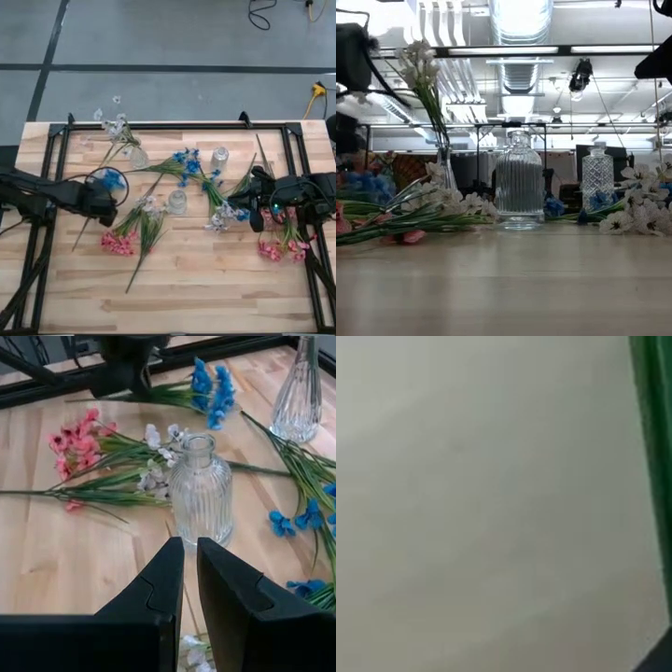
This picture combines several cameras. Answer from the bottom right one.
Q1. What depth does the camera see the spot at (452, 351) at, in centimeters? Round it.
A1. 14 centimeters.

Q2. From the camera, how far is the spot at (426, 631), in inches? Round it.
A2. 6 inches.

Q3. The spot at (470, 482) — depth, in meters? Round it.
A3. 0.14 meters.

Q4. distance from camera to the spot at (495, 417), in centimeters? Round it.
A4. 14 centimeters.

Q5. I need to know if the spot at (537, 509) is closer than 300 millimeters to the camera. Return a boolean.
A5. True

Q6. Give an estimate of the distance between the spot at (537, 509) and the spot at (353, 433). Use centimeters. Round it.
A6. 4 centimeters.

